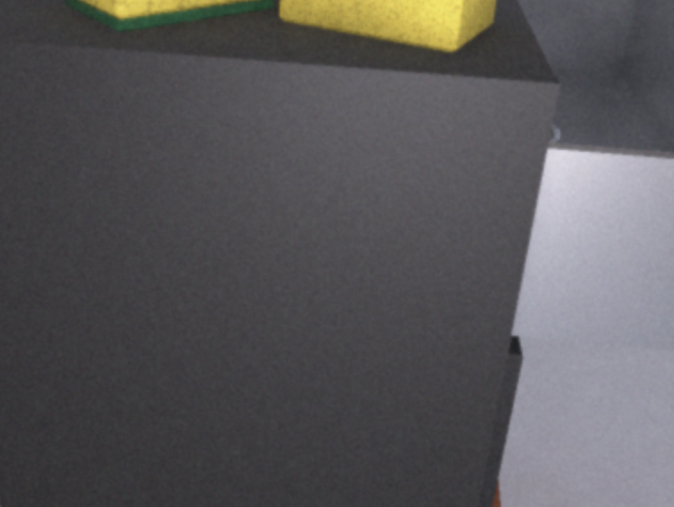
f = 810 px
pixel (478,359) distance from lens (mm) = 422
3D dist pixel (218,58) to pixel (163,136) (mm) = 48
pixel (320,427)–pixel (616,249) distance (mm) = 185
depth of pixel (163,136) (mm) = 372
